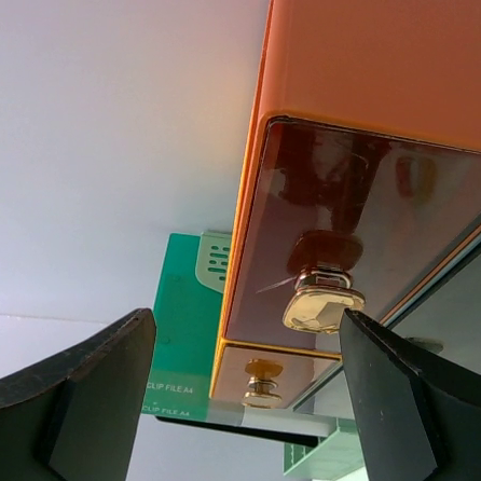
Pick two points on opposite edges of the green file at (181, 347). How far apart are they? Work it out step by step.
True span ≈ 24.4 cm
Opposite edges: (173, 416), (196, 235)
Apparent span = √((196 - 173)² + (416 - 235)²) = 182 px
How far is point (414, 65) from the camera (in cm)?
11.2
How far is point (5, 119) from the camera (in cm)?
43.1
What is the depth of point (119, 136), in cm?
44.3
